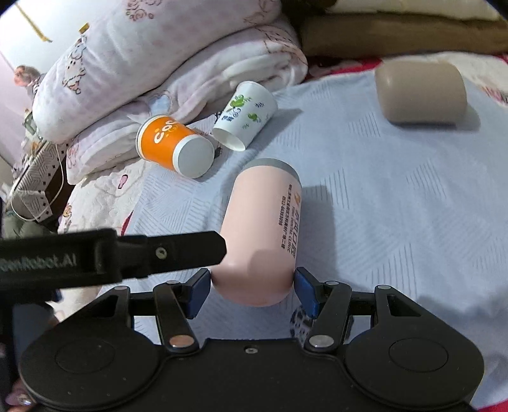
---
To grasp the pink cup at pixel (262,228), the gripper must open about 5.0 centimeters.
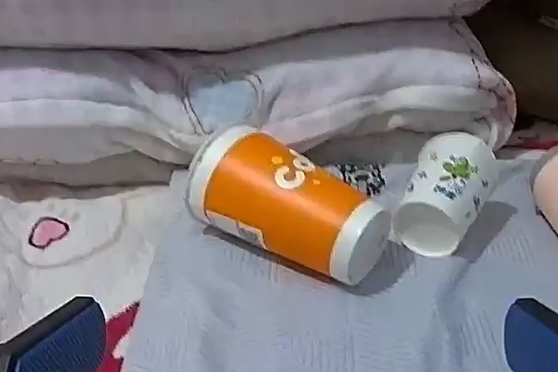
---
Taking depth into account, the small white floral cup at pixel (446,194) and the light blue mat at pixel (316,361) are 15.1 centimeters apart.
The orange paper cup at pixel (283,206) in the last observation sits 42.0 centimeters from the camera.
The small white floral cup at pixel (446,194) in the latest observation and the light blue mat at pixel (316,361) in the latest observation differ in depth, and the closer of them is the light blue mat.
